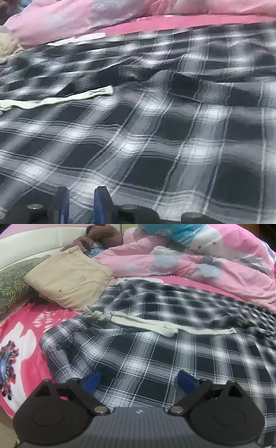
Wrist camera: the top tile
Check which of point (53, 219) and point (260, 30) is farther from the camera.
point (260, 30)
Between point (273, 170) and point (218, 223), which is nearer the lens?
point (218, 223)
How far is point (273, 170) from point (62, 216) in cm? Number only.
10.4
